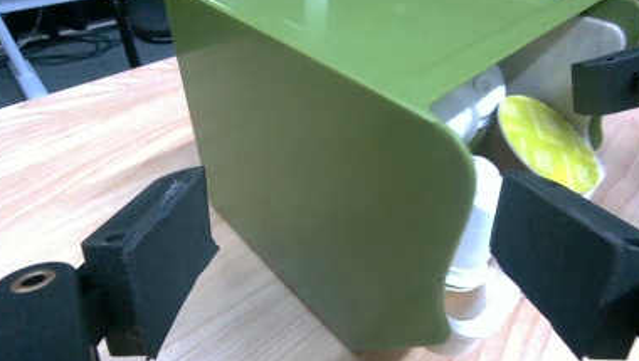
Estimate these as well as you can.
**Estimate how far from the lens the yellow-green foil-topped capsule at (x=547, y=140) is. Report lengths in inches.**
Approx. 6.3 inches

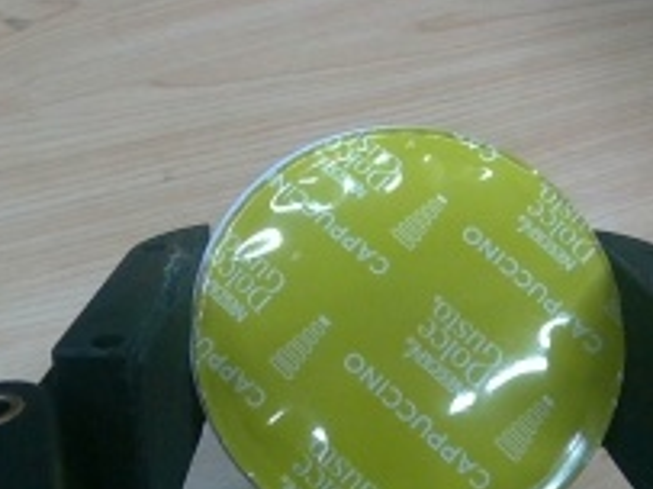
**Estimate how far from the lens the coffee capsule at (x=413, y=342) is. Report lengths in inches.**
Approx. 3.0 inches

